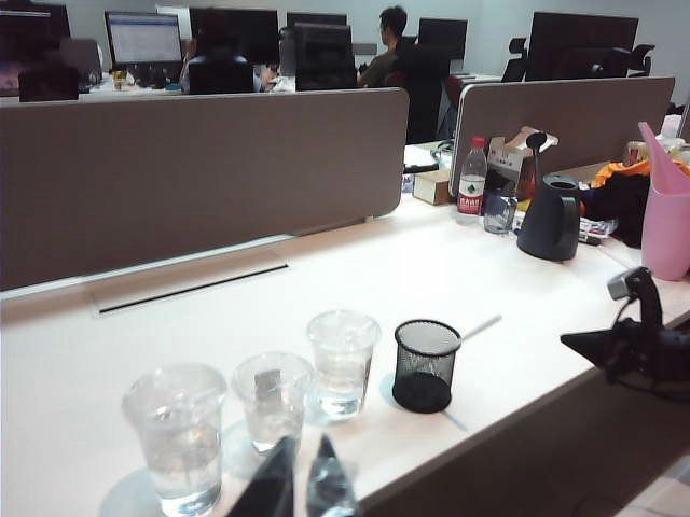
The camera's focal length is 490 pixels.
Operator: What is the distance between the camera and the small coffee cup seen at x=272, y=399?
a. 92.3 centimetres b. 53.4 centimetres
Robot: b
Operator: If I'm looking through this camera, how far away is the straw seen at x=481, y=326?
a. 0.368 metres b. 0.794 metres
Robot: b
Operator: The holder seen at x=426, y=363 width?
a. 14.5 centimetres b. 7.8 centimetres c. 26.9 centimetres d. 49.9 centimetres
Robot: b
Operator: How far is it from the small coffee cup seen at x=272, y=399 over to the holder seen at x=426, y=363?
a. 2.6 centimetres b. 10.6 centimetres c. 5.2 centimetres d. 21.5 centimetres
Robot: d
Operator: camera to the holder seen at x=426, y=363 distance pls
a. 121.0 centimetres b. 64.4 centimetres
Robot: b
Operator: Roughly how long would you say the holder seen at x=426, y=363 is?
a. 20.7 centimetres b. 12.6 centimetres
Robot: b
